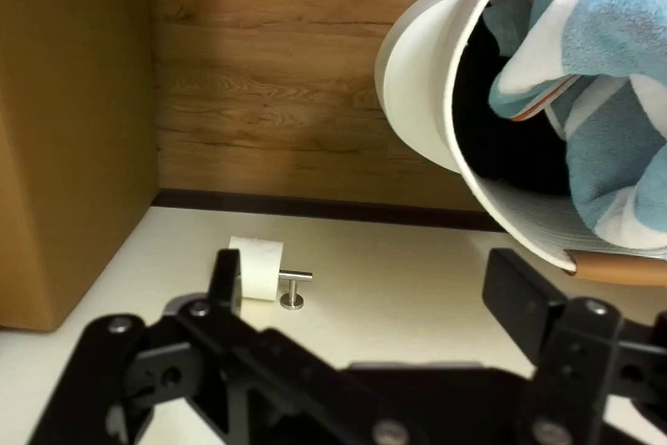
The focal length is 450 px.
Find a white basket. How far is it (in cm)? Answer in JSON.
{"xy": [417, 96], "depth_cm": 76.6}
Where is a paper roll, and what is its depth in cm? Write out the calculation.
Location: (259, 272)
Endpoints: (249, 298), (256, 239)
Size in pixels = sqrt((256 - 249)^2 + (298 - 239)^2) = 59 px
Actual size: about 11.7 cm
Distance = focal length * actual size / size in pixels = 450 * 11.7 / 59 = 89.2 cm
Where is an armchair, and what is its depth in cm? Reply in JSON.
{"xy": [68, 136], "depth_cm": 76.2}
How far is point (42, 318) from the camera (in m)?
0.752
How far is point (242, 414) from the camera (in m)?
0.100
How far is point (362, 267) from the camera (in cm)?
107.7
